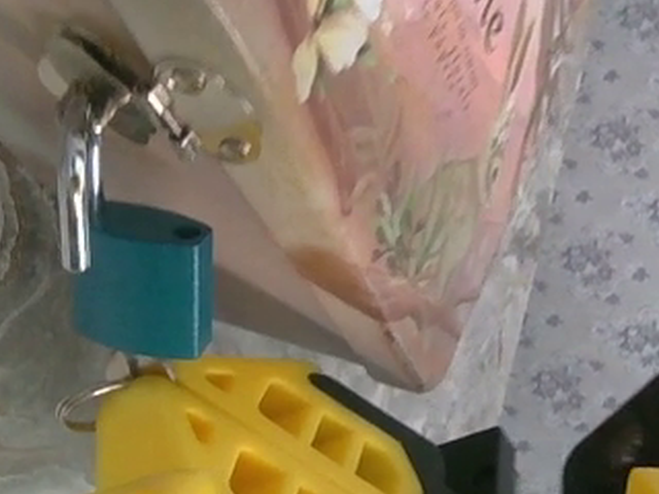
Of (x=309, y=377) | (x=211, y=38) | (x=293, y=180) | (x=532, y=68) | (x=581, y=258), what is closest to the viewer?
(x=211, y=38)

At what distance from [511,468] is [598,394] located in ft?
1.747

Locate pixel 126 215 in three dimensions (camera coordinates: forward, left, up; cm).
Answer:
(14.3, 3.5, 0.6)

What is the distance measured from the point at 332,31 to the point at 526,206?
491 mm

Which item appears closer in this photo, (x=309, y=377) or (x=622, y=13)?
(x=309, y=377)

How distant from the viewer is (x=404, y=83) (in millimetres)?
149

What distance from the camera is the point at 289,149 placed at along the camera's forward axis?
12.1cm

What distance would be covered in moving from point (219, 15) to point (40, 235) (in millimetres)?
114

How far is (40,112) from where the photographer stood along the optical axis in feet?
0.508

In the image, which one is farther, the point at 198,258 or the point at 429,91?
the point at 429,91

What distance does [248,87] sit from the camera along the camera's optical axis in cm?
11.0

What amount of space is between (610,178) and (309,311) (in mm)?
593

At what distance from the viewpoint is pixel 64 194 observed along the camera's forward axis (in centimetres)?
13.4

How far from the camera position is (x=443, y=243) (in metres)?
0.188

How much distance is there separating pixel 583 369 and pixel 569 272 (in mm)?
87

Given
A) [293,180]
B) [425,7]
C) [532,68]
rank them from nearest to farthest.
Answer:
[293,180] < [425,7] < [532,68]

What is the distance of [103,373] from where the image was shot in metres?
0.227

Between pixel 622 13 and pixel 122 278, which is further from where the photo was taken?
pixel 622 13

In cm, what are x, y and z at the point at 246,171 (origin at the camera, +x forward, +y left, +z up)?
(12.9, 1.3, 1.2)

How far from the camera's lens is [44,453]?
0.214 meters

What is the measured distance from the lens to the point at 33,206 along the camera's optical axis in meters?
0.192

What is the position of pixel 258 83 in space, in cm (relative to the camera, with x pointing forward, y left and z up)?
(10.9, 0.9, 2.2)

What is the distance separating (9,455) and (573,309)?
0.592 m
